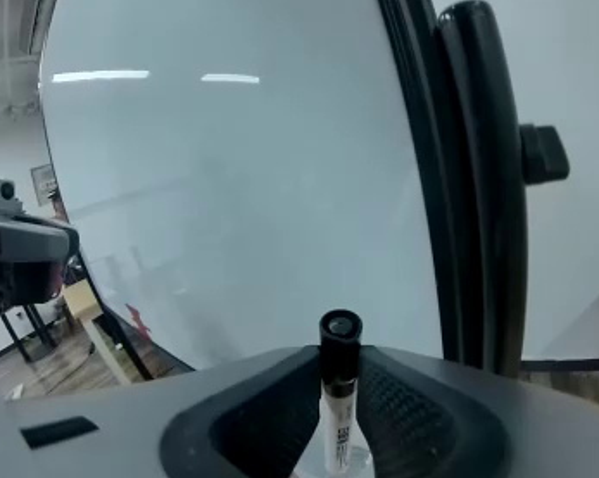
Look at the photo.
[request] The spot at (206, 280) closer than 10 cm to the lens? Answer yes or no.
[reply] no
[request] Which is farther from the spot the photo was taken from, the spot at (189, 121) or the spot at (408, 61)?
[reply] The spot at (189, 121) is deeper.
[request] For this image, is the spot at (123, 121) less than 60 cm away from the camera? Answer yes or no.
[reply] yes
[request] Find the depth of the spot at (226, 330).
[reply] Close to 27.9 cm.
[request] From this vantage point, how far off is the spot at (342, 142)?
[reply] It's about 12.3 cm away.
[request] At what distance from the camera does the spot at (385, 185) appear?
[reply] About 11.8 cm.
